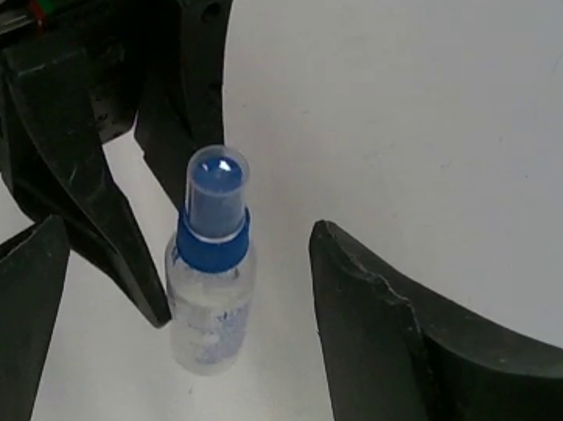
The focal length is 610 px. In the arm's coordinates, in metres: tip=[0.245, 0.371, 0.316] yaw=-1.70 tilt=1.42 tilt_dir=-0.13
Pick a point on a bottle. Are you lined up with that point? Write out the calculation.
Bottle: at (210, 250)
Spot straight below the gripper: (188, 312)
Error right in the picture ≈ 0.006 m
Error up in the picture ≈ 0.009 m
Picture right, in the arm's axes = (cos(yaw), sin(yaw)) = (cos(-1.70), sin(-1.70)) = (-0.129, -0.992)
Picture up, in the arm's axes = (-sin(yaw), cos(yaw)) = (0.992, -0.129)
Move = error right × picture right + error up × picture up = 0.006 × (-0.129, -0.992) + 0.009 × (0.992, -0.129) = (0.008, -0.007) m
Target = tip + move = (0.245, 0.371) + (0.008, -0.007) = (0.253, 0.364) m
Distance to move = √(0.008² + (-0.007)²) = 0.011 m
Lined up (within 0.02 m)? 0.011 < 0.02, so yes
